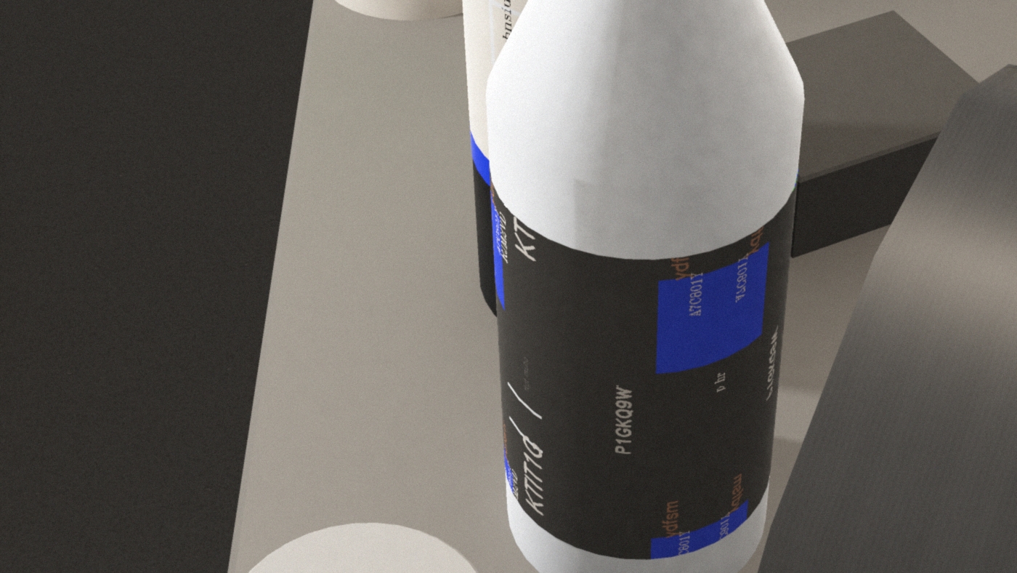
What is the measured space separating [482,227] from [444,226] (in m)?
0.040

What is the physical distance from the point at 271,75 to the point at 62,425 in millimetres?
563

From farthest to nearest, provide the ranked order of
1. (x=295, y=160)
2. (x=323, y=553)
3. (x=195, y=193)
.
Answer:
(x=195, y=193) > (x=295, y=160) > (x=323, y=553)

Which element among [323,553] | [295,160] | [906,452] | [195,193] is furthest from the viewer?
[195,193]

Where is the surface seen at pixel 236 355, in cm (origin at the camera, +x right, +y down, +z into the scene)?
(-25.7, 6.6, 168.7)

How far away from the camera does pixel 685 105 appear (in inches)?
11.24

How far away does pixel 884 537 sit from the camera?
0.432ft

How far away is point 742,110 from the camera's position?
11.40 inches

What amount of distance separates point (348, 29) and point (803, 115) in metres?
0.148

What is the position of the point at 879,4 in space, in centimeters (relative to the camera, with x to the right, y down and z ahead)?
(10.8, -8.2, 52.2)

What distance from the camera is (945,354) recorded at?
0.447 ft

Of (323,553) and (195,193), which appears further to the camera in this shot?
(195,193)

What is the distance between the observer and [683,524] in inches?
13.57

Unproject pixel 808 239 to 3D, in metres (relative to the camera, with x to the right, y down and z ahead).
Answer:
(0.073, -0.011, 0.436)

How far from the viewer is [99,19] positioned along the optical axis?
2133mm

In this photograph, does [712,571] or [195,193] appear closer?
[712,571]

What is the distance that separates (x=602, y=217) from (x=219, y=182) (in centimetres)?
162.7

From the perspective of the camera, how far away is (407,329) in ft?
1.392

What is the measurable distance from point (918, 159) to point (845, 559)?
0.317m

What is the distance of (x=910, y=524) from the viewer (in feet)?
0.432

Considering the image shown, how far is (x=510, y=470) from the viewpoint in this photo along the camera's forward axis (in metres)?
0.361

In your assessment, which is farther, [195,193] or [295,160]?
[195,193]

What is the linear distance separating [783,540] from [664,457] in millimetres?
198
